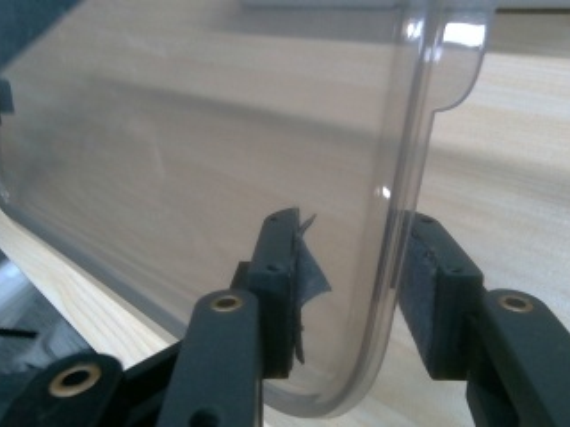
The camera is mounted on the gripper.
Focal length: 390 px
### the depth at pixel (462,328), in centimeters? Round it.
It's 7cm away.

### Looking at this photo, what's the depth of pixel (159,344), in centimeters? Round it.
The camera is 19cm from pixel (159,344).

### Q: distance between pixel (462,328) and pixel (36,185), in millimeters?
approx 324mm

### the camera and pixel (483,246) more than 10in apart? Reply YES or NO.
NO

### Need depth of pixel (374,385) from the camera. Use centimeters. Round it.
The depth is 13cm.

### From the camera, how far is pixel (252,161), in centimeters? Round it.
About 22cm.

